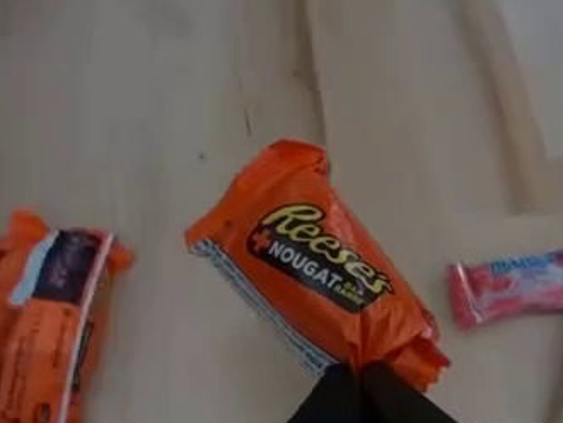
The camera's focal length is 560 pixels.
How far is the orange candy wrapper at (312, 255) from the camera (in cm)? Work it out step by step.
Actual size ≈ 6.1 cm
Edge pixels: (235, 177), (433, 379)
Apparent size = √((433 − 235)² + (379 − 177)²) = 283 px
Distance = focal length × actual size / apparent size = 560 × 6.1 / 283 = 12.1 cm
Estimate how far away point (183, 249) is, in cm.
20.4
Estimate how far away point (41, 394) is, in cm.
16.6
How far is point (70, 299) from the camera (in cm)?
17.2
